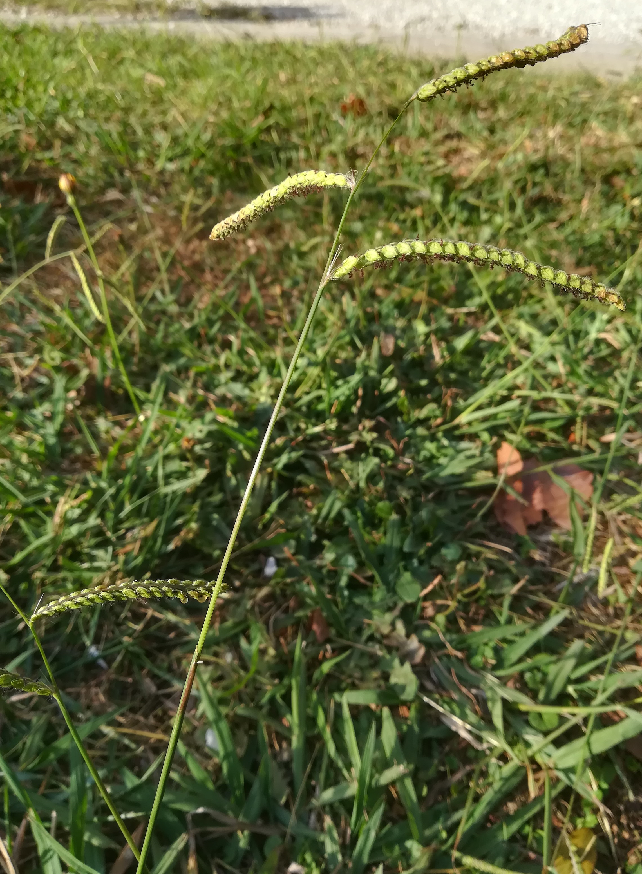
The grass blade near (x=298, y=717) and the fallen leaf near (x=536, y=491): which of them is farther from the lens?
The fallen leaf.

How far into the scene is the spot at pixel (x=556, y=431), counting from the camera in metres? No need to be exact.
0.38 metres.

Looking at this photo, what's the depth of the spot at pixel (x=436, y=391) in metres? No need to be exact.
0.38 metres.

